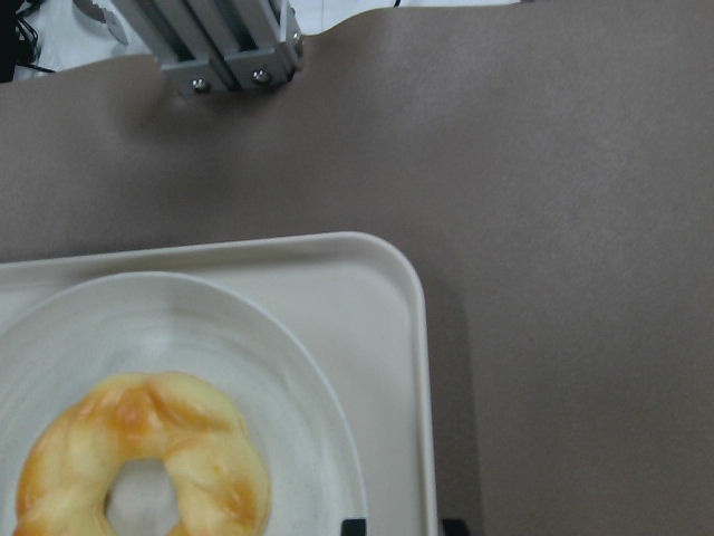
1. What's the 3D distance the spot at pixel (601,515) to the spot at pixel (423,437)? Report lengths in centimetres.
approx. 6.8 cm
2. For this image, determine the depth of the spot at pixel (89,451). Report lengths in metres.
approx. 0.190 m
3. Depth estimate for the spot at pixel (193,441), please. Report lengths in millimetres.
approx. 187 mm
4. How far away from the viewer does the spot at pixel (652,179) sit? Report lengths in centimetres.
approx. 21.8 cm
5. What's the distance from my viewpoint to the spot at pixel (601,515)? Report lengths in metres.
approx. 0.185 m
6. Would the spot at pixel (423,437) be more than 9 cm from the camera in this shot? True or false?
true
